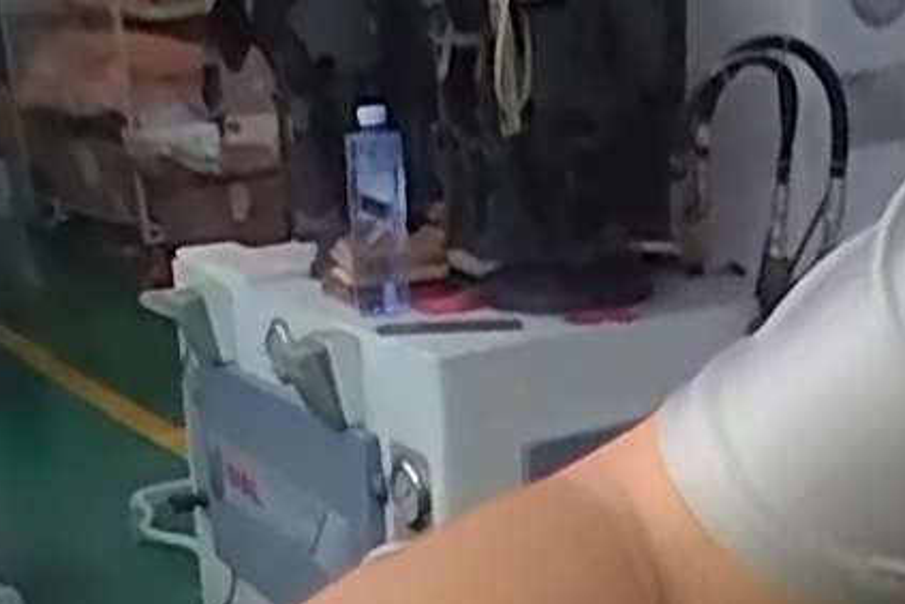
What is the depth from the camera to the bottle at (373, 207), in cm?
160.4
